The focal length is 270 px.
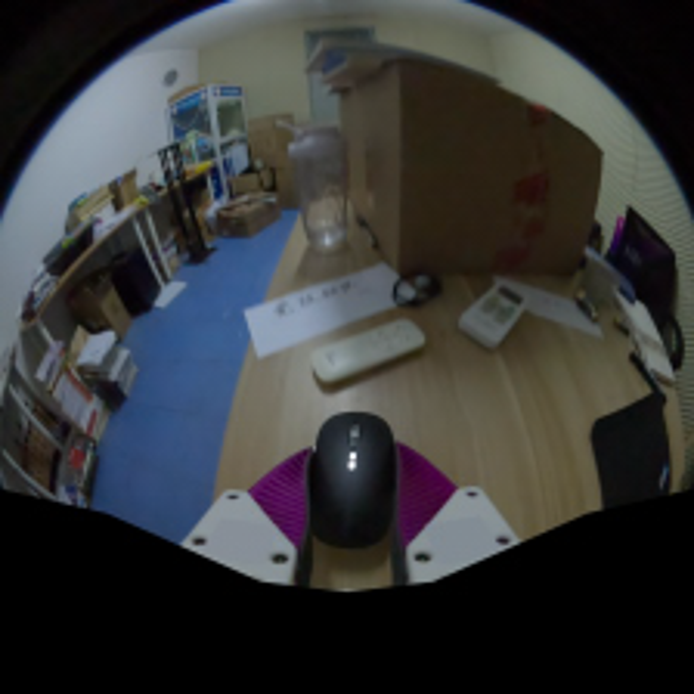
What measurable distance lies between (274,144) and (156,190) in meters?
1.374

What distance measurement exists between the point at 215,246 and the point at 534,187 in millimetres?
2544

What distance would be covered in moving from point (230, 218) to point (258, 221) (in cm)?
27.1

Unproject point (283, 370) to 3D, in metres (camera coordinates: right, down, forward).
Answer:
(-0.066, 0.025, 0.273)

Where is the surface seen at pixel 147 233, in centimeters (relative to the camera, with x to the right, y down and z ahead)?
(-159.0, -89.2, 155.5)

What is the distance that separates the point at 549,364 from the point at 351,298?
26.7 cm

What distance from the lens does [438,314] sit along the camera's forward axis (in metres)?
0.320

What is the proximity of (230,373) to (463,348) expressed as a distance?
114.5 centimetres

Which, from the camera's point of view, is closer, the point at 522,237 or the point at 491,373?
the point at 491,373

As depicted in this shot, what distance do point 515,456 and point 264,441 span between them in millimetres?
224

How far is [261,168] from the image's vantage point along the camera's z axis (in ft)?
7.920

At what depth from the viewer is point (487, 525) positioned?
2.70 inches

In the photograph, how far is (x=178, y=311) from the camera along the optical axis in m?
1.561

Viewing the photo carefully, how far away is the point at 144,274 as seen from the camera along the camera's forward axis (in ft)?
4.961

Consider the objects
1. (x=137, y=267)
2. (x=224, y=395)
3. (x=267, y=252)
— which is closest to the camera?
(x=224, y=395)

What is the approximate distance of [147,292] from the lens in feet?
5.098

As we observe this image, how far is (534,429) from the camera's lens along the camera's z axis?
206mm

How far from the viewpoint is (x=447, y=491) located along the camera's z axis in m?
0.098

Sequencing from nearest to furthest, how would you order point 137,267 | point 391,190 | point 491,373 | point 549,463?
point 549,463, point 491,373, point 391,190, point 137,267

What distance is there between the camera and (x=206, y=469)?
2.868 feet

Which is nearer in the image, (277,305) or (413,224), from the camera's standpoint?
(413,224)

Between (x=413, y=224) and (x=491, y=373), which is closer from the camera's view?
(x=491, y=373)

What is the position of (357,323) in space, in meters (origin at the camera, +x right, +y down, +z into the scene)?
(0.012, -0.026, 0.315)
